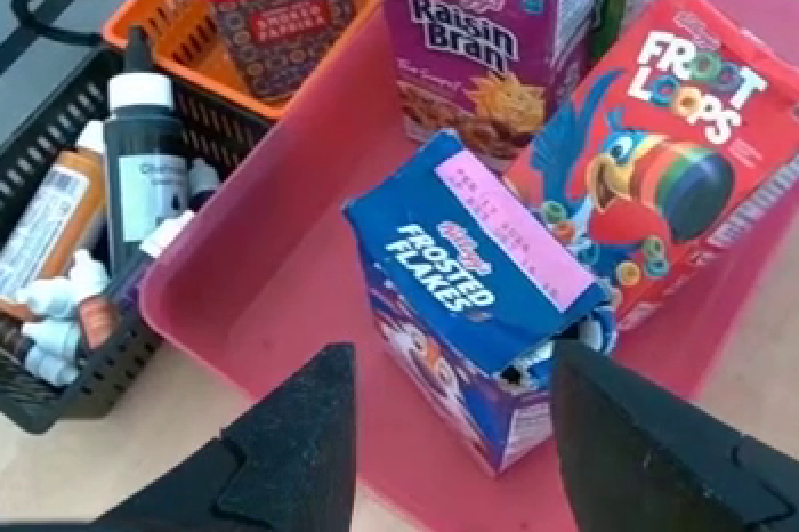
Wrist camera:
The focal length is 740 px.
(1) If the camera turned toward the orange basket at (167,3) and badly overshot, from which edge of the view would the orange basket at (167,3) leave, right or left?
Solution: Right.
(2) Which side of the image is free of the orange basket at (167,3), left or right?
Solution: Right.
